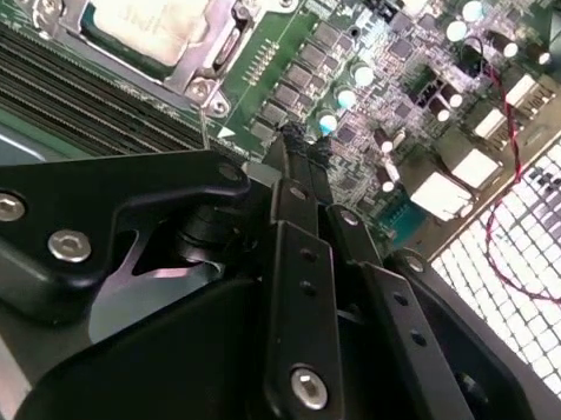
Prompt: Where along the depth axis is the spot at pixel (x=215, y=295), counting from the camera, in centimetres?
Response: 8.2 centimetres

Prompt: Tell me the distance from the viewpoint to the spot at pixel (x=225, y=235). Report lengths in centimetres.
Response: 11.0 centimetres

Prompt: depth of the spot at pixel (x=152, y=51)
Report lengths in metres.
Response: 0.191 metres

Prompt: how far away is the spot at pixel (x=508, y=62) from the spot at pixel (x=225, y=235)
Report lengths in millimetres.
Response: 162 millimetres

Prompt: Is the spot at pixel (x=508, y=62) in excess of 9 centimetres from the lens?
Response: Yep

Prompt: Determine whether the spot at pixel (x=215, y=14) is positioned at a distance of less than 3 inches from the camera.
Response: Nope

